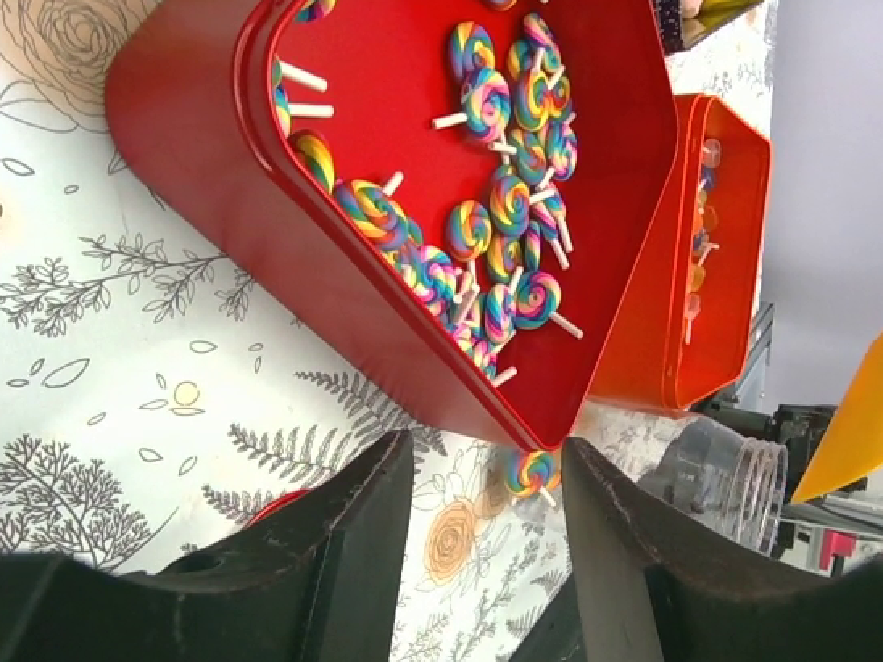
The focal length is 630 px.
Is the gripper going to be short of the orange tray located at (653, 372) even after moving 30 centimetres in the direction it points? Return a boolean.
False
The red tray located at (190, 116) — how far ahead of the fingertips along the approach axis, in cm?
4.4
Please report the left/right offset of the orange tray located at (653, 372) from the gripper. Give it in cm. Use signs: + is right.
9.5
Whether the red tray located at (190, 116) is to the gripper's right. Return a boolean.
False
